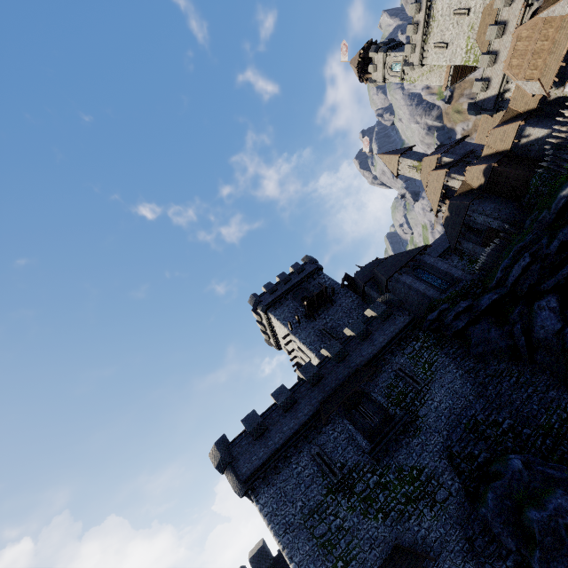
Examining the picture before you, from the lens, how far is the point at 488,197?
3136 centimetres

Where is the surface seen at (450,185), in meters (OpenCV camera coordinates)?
(21.99, -13.08, 37.53)

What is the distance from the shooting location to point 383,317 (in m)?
26.3

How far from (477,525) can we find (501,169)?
31.0 m

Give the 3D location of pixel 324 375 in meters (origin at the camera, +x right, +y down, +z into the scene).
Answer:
(3.41, 7.75, 23.97)

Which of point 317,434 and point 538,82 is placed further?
point 538,82

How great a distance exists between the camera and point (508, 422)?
19.2 meters

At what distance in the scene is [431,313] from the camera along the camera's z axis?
2520 centimetres

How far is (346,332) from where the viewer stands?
87.8ft

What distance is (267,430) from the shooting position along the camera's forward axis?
71.7ft

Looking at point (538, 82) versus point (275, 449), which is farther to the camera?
point (538, 82)

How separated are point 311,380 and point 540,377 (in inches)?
653

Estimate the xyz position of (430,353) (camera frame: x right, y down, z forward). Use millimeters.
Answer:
(12404, 5884, 23984)

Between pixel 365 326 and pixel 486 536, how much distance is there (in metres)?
14.8

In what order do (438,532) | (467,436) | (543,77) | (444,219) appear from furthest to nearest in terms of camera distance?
(444,219), (543,77), (467,436), (438,532)

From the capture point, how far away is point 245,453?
2106cm

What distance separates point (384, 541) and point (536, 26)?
1616 inches

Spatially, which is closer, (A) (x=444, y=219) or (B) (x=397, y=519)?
(B) (x=397, y=519)

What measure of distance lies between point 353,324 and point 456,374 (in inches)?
348

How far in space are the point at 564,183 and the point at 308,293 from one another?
26.3 m

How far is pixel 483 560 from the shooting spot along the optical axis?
51.0 ft

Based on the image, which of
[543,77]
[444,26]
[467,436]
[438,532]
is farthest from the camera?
[444,26]

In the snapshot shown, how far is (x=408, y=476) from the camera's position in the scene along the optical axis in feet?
61.6
